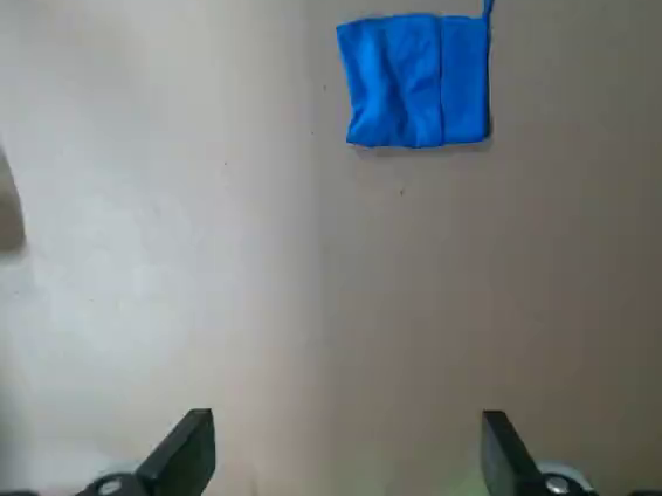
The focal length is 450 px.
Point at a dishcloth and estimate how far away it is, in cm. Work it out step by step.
Location: (411, 78)
Edges: (345, 71), (487, 57)
Apparent span = sqrt((487 - 345)**2 + (71 - 57)**2) = 143 px
Physical span ~ 16.8 cm
Distance from the camera = focal length * physical span / apparent span = 450 * 16.8 / 143 = 52.9 cm
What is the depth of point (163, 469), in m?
0.107
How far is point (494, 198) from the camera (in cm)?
57.3
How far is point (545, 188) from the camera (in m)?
0.569
